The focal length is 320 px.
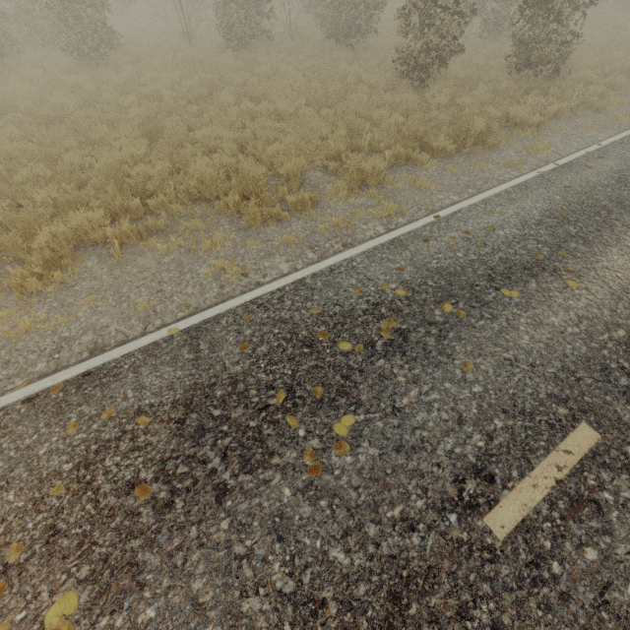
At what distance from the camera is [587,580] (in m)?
2.31

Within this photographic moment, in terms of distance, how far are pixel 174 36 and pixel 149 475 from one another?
965 inches

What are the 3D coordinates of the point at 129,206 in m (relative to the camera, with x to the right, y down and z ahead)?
(-3.64, -2.13, 6.18)

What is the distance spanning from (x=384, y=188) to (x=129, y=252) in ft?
17.1

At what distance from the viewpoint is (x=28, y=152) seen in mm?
8141

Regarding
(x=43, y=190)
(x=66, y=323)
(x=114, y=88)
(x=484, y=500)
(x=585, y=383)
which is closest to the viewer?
(x=484, y=500)

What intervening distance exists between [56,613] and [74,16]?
1996cm

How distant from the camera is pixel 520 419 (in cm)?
312

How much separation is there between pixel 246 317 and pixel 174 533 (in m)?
2.39

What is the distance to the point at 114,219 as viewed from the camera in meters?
6.41

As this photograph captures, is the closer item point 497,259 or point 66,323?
point 66,323

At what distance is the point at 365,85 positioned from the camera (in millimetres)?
11852

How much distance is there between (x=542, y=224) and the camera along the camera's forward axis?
544 centimetres

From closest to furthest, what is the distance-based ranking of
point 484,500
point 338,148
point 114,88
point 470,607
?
point 470,607, point 484,500, point 338,148, point 114,88

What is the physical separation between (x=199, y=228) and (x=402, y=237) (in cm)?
371

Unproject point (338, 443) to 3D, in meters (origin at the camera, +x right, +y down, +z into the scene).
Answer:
(0.22, 1.21, 2.97)

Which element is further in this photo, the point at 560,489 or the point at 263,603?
the point at 560,489

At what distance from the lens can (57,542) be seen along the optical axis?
99.8 inches

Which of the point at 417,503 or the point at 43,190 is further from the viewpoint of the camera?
the point at 43,190

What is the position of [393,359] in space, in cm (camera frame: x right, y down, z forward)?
(90, 52, 363)

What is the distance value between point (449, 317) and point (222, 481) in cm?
318

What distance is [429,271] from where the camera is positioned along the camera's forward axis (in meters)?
4.70

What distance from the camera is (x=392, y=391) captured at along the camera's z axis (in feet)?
11.0
